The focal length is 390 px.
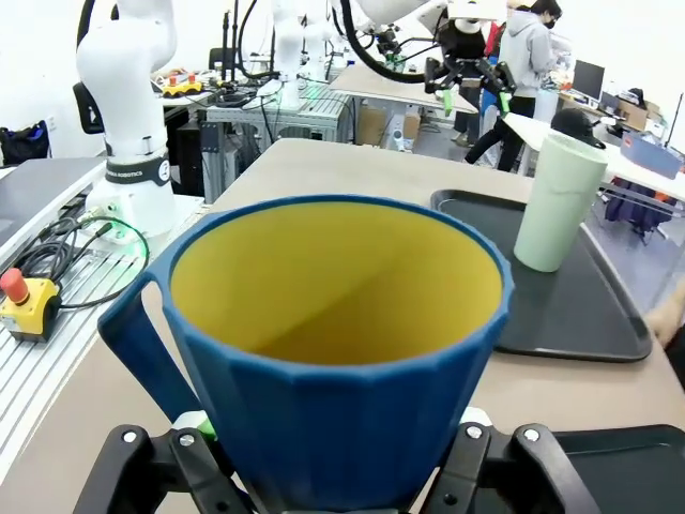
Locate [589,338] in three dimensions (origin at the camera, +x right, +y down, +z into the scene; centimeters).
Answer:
(26.3, 7.9, 35.1)

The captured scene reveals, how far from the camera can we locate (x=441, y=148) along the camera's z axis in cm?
353.0

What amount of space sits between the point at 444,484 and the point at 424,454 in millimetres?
11

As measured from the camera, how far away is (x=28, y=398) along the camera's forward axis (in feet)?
1.193

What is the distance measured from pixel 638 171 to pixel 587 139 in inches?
10.04

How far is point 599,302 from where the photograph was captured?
40.7 centimetres

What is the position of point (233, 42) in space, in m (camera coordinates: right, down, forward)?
(-0.584, -1.192, 1.775)

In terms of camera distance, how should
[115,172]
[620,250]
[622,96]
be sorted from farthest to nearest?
[622,96], [620,250], [115,172]

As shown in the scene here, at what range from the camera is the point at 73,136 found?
2.579 meters

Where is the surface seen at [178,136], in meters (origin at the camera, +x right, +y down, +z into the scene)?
(-1.039, -0.812, 2.199)

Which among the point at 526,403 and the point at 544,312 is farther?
the point at 544,312

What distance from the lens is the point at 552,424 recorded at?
10.57 inches

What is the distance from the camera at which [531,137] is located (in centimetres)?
116.0

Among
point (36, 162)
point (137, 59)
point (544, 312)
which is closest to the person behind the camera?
point (544, 312)

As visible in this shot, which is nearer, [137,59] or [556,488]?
[556,488]

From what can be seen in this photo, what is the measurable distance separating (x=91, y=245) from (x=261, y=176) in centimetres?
35.3

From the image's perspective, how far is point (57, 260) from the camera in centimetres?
54.3

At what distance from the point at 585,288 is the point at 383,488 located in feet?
1.522

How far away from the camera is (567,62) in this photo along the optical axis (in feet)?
11.996

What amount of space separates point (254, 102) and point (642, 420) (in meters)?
1.788

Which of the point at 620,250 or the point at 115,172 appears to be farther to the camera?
the point at 620,250

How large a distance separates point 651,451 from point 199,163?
2.478m

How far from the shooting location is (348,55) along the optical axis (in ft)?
10.904
